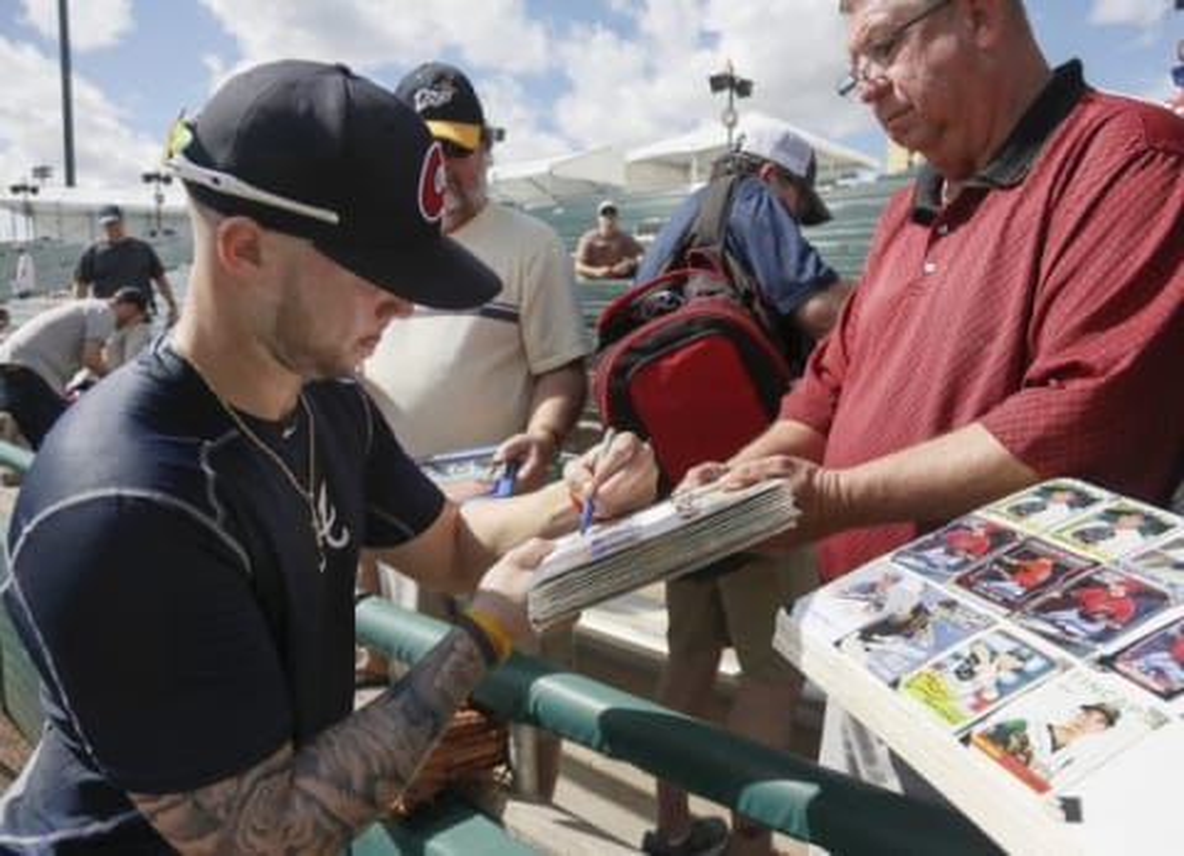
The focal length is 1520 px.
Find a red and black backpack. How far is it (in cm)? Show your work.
Pixel: (694, 351)
Edge pixels: (667, 489), (726, 176)
Apparent size = √((726 - 667)² + (489 - 176)²) = 319 px
True size ≈ 44.1 cm
Distance = focal length × true size / apparent size = 1520 × 44.1 / 319 = 210.1 cm
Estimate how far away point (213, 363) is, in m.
1.43
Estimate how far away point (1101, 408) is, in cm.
147.2
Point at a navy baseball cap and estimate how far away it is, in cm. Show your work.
Pixel: (331, 176)
Edge pixels: (210, 99), (499, 282)
Apparent size = √((499 - 210)² + (282 - 99)²) = 342 px
True size ≈ 30.9 cm
Distance = focal length × true size / apparent size = 1520 × 30.9 / 342 = 137.3 cm
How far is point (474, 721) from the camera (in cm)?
173.9
